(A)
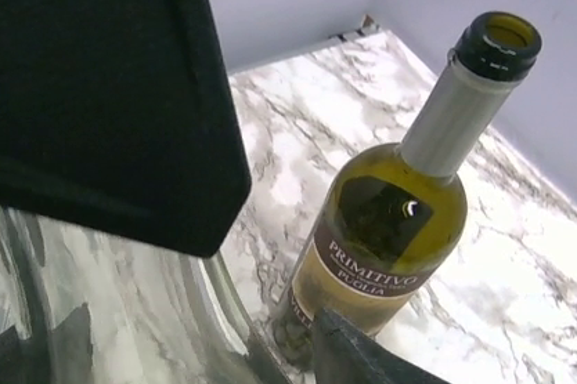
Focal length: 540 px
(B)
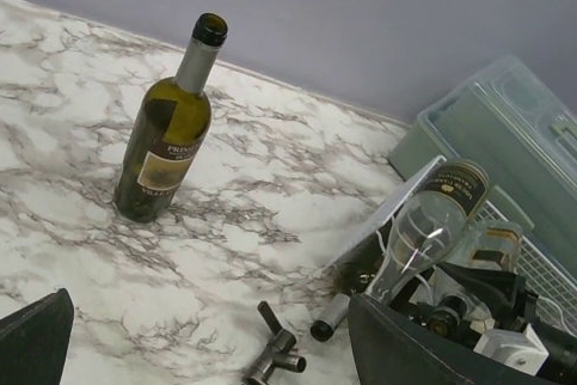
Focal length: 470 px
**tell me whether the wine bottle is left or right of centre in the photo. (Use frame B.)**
left

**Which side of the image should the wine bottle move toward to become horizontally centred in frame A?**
left

